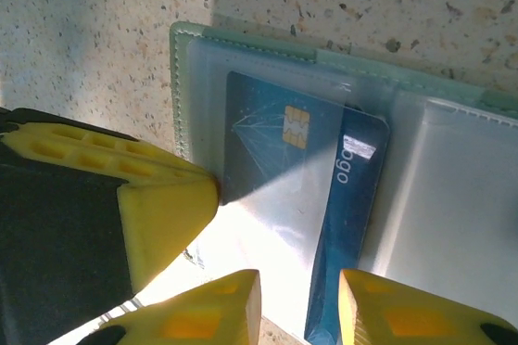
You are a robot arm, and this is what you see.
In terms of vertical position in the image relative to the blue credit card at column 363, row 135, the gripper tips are further down.
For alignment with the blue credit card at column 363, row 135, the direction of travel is right.
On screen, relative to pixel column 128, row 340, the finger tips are higher.
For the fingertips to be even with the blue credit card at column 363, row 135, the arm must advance 1.7 centimetres.
